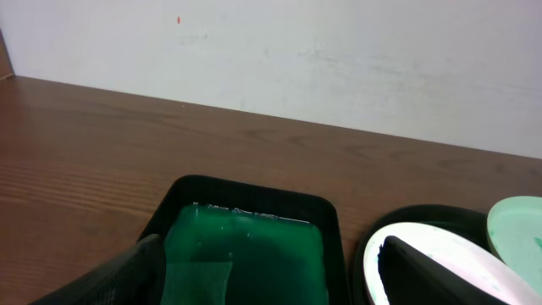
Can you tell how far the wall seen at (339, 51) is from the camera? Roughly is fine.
Around 56 cm

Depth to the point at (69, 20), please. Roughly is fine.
Around 55 cm

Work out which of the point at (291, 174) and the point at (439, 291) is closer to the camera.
The point at (439, 291)

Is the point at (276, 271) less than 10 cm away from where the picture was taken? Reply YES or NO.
NO

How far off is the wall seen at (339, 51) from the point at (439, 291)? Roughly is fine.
Around 56 cm

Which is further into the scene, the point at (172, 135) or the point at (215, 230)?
The point at (172, 135)

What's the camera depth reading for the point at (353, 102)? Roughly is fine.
Around 61 cm

